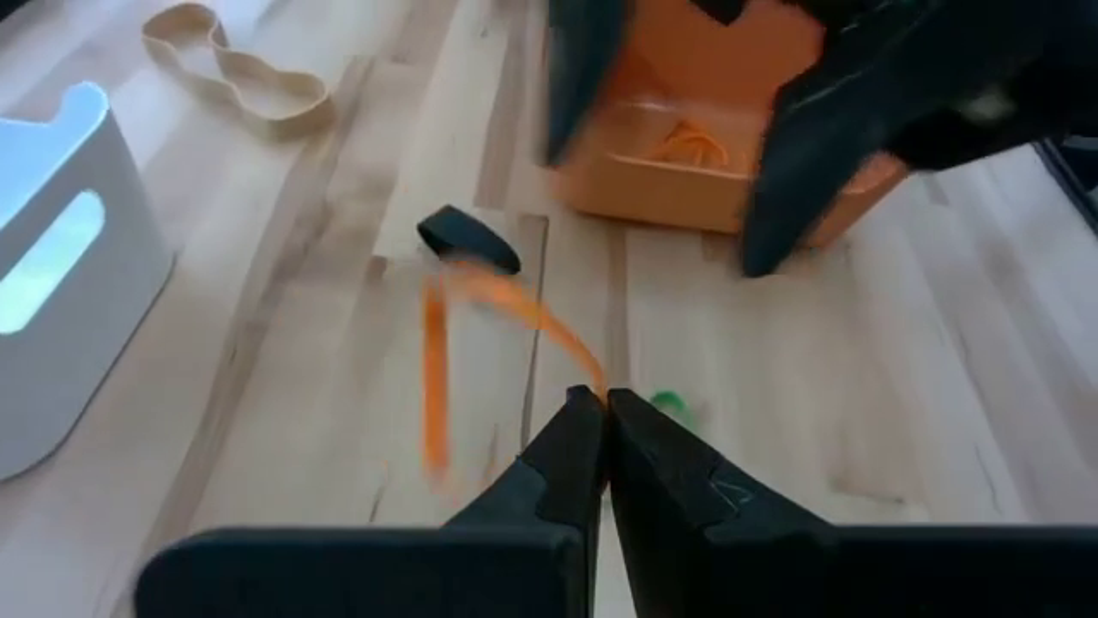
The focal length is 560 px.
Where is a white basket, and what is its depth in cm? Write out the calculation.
Pixel: (86, 258)
Opposite edges: (85, 83), (85, 407)
Size in the image = 407 − 83 = 324 px
Actual size ≈ 12.4 cm
Depth = focal length × actual size / size in the image = 560 × 12.4 / 324 = 21.4 cm
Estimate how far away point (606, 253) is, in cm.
30.0
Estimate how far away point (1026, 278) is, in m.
0.33
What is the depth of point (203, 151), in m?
0.31
